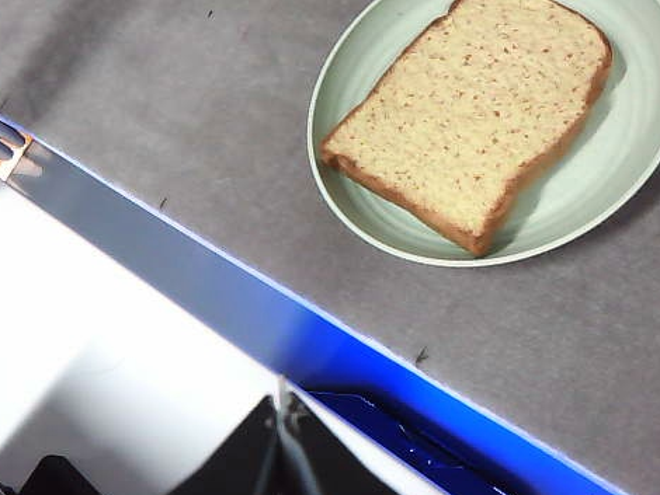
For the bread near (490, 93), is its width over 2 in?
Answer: yes
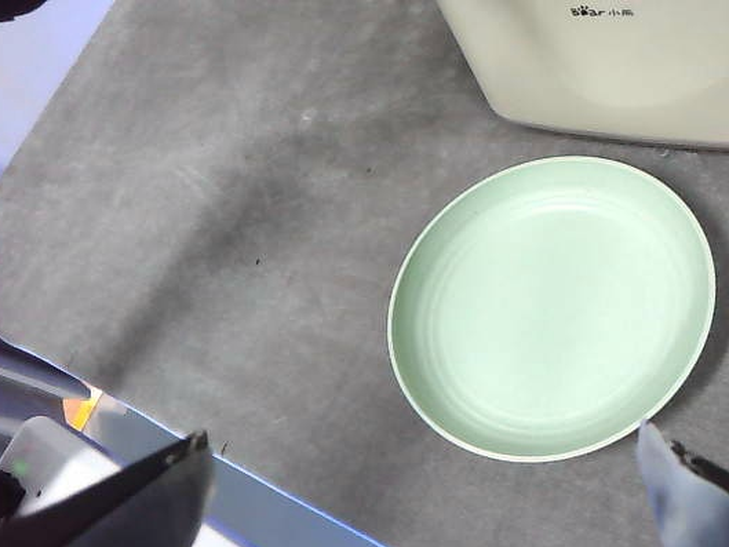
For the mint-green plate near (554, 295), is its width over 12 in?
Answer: no
